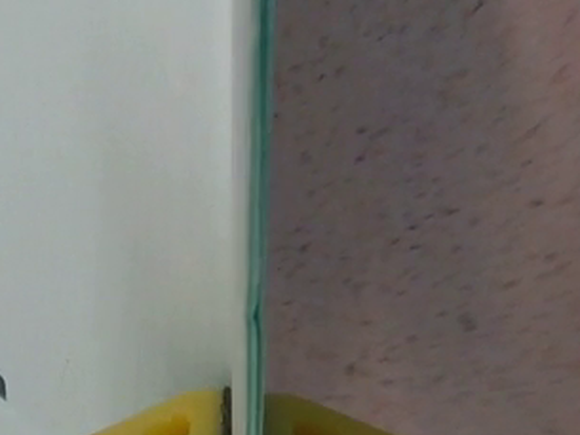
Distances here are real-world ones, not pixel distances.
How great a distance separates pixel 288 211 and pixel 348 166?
2.4 centimetres

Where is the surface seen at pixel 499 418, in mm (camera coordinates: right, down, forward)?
(71, 69, 267)

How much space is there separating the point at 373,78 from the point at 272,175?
4.3 centimetres

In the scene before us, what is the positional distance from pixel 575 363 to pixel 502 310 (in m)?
0.04

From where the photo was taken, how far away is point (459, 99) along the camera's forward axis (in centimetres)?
23.9

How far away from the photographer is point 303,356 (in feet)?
0.76

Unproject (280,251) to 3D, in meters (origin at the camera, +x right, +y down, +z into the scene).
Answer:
(-0.003, 0.010, 0.223)

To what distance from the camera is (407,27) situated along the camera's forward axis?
0.23m

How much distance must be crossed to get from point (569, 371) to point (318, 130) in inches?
5.22

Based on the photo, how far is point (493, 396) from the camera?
0.26m

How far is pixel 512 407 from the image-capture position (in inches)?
10.56

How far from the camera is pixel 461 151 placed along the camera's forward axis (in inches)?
9.56

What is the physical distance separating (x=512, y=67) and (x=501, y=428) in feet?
0.41

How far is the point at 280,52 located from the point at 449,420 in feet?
0.45

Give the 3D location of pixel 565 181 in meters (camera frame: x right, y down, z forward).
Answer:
(0.094, -0.013, 0.262)

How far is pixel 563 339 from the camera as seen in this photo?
273mm

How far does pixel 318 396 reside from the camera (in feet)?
0.78

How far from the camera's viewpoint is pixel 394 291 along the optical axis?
241 mm
